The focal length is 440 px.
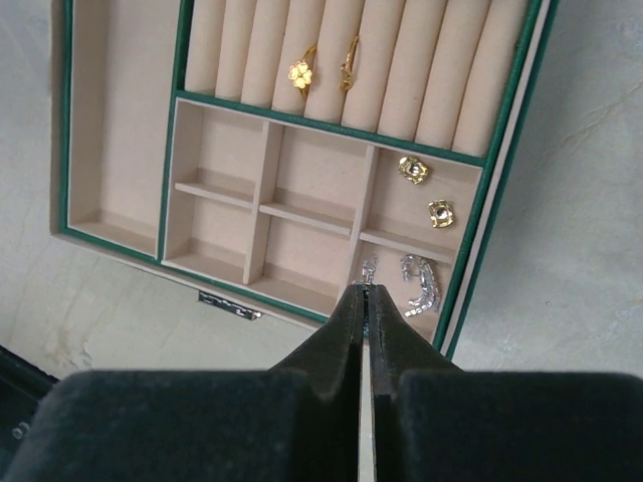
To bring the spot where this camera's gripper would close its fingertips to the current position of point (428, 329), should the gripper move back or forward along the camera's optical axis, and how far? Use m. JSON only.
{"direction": "forward", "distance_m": 0.044}

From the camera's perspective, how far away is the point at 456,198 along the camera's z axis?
18.5 centimetres

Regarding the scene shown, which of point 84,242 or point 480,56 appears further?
point 84,242

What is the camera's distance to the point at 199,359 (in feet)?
1.043

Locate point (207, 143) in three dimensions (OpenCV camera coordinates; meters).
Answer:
(-0.056, -0.049, 0.227)

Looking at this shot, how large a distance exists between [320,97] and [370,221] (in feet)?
0.192

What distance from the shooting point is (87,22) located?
9.11 inches

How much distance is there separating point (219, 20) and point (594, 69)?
17.3 centimetres

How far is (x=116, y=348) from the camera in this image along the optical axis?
0.348m

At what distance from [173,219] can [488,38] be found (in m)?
0.167

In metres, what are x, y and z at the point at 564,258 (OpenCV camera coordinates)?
(0.125, 0.009, 0.211)

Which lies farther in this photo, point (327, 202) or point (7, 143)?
point (7, 143)

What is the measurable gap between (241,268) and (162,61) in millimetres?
111

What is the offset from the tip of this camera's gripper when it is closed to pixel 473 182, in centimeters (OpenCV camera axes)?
(4.8, -4.2, 2.9)

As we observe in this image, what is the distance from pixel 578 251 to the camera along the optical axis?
8.19 inches

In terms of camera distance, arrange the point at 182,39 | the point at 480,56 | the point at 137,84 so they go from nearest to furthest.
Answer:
the point at 480,56
the point at 182,39
the point at 137,84

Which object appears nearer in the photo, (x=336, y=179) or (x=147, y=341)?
(x=336, y=179)

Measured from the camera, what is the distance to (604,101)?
0.627 feet

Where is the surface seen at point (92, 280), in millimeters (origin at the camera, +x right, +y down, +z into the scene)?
(-167, 29, 341)

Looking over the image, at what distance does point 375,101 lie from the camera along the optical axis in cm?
17.9

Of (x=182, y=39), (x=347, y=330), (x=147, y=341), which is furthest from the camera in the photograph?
(x=147, y=341)

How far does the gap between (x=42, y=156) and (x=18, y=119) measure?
30 millimetres

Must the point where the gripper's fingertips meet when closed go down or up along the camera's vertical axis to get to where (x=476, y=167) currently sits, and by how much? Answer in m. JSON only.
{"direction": "up", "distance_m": 0.047}

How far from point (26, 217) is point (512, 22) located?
1.178ft

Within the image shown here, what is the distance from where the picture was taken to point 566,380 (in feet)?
0.103

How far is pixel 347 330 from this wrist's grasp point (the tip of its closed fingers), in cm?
5.0

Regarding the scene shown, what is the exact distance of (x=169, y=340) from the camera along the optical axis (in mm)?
325
